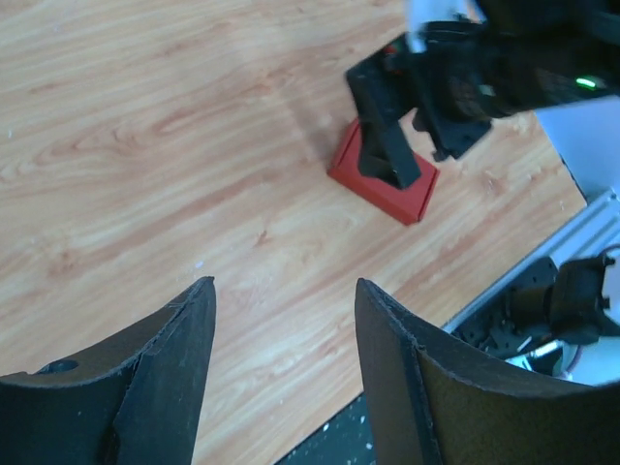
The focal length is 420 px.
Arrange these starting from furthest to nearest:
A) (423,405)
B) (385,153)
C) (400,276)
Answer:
(400,276), (385,153), (423,405)

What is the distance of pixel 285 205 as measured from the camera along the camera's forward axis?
47.9 cm

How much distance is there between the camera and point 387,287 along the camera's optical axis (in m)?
0.51

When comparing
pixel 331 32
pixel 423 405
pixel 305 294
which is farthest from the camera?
pixel 331 32

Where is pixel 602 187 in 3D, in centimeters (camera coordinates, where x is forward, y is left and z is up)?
(72.5, -49.1, 7.6)

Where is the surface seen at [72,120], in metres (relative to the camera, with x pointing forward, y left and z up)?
(0.407, 0.239, 0.113)

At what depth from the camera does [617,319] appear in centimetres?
42.1

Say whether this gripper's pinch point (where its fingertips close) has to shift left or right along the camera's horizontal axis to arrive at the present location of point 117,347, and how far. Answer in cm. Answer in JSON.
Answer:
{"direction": "left", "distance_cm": 3.0}

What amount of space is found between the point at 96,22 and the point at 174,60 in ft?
0.29

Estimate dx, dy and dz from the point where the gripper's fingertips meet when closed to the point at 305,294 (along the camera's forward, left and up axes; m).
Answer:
(0.316, -0.004, -0.050)

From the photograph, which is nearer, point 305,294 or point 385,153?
point 385,153

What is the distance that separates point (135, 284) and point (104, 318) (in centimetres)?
4.1

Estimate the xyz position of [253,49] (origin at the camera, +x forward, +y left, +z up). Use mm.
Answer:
(507, 70, 223)

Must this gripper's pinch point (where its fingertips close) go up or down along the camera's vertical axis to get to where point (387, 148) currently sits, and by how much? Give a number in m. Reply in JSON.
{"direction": "up", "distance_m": 0.081}

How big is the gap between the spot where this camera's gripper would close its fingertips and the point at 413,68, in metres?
0.21

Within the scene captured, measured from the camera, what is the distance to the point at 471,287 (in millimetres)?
557

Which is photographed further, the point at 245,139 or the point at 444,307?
the point at 444,307

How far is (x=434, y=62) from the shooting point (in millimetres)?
293

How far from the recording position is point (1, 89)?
387 mm

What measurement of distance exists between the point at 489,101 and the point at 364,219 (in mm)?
259

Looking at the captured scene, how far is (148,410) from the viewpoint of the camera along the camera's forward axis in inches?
2.92

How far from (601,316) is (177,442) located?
46.8 centimetres

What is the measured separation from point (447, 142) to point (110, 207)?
1.031 feet

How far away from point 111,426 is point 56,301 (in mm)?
373

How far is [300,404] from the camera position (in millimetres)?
436

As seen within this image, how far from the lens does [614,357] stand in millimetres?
627

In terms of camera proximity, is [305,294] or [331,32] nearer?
[305,294]
